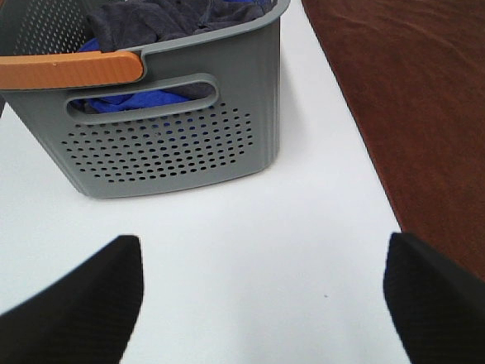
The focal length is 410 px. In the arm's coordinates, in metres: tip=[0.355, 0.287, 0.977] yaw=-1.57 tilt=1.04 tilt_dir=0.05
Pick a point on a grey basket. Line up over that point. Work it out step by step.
Grey basket: at (165, 140)
Going straight down, the gripper lands: below the image
Offset right in the image ≈ -0.097 m
Offset up in the image ≈ 0.194 m
Image right, in the arm's axes = (cos(yaw), sin(yaw)) = (cos(-1.57), sin(-1.57)) = (0.001, -1.000)
Image up, in the arm's axes = (-sin(yaw), cos(yaw)) = (1.000, 0.001)
Move = offset right × image right + offset up × image up = -0.097 × (0.001, -1.000) + 0.194 × (1.000, 0.001) = (0.194, 0.097) m
Goal = tip + move = (0.355, 0.287) + (0.194, 0.097) = (0.549, 0.384) m
Length of the move = √(0.194² + 0.097²) = 0.217 m
Lined up before the move (within 0.02 m)? 0.217 ≥ 0.02, so no
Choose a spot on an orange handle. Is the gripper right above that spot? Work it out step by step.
Orange handle: at (70, 69)
Going straight down, the gripper lands: below the image
Offset right in the image ≈ -0.140 m
Offset up in the image ≈ 0.179 m
Image right, in the arm's axes = (cos(yaw), sin(yaw)) = (cos(-1.57), sin(-1.57)) = (0.001, -1.000)
Image up, in the arm's axes = (-sin(yaw), cos(yaw)) = (1.000, 0.001)
Move = offset right × image right + offset up × image up = -0.140 × (0.001, -1.000) + 0.179 × (1.000, 0.001) = (0.179, 0.140) m
Goal = tip + move = (0.355, 0.287) + (0.179, 0.140) = (0.534, 0.427) m
Length of the move = √(0.179² + 0.140²) = 0.227 m
Lined up (within 0.02 m)? 0.227 ≥ 0.02, so no
